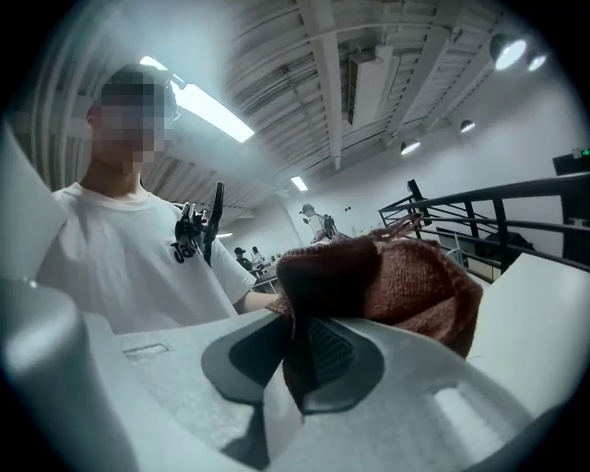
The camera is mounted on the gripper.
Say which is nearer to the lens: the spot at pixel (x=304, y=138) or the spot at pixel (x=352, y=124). The spot at pixel (x=352, y=124)
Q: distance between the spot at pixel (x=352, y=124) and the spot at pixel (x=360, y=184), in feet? 7.7 ft
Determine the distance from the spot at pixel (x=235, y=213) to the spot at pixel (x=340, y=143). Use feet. 12.2 ft
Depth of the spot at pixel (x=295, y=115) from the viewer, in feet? 6.1 ft
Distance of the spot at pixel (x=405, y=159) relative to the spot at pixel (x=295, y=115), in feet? 13.0 ft
